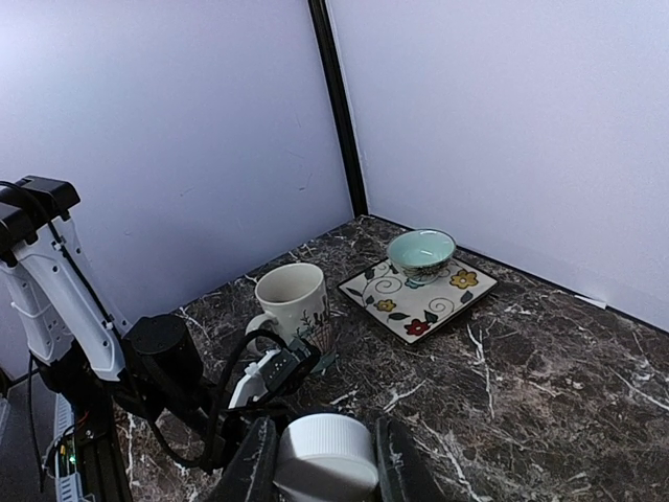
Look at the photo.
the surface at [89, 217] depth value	60.8 centimetres
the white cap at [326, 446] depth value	7.8 centimetres
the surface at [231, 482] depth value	6.1 centimetres
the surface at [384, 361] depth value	48.8 centimetres
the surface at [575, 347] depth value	40.8 centimetres
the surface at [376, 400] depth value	43.2 centimetres
